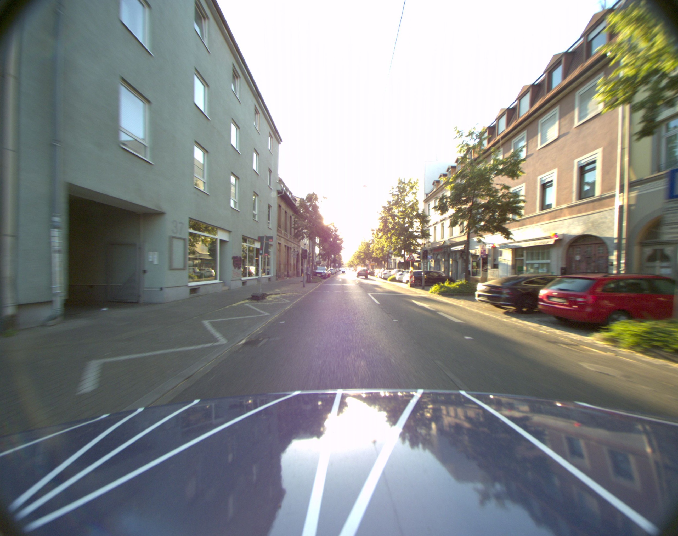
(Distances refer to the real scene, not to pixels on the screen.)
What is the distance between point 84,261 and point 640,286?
16880mm

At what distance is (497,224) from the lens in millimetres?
13737

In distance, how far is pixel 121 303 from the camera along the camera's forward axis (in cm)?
816

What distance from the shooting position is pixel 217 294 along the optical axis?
11924 millimetres

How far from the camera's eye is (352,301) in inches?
470

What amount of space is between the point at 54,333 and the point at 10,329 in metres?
0.69

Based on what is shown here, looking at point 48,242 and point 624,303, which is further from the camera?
point 624,303

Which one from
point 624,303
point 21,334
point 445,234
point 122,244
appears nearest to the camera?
point 21,334

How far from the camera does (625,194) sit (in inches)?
419

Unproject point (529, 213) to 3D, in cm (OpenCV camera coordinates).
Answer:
(1285, -387, 1616)

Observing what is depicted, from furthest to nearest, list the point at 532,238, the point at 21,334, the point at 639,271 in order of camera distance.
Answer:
the point at 532,238
the point at 639,271
the point at 21,334

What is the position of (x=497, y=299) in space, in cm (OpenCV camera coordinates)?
(579, 106, 878)

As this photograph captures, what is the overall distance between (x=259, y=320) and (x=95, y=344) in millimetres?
3745

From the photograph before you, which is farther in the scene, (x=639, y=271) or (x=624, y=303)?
(x=639, y=271)

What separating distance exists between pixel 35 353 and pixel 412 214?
92.9 ft

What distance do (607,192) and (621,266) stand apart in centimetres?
360

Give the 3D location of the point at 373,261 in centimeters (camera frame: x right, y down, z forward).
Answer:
(877, -253, 6270)

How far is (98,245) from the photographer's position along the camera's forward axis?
833cm

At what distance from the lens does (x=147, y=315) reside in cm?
711

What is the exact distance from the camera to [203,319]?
23.7 ft

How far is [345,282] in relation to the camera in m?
25.2

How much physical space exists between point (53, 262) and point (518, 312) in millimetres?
13171

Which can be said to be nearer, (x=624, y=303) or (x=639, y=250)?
(x=624, y=303)
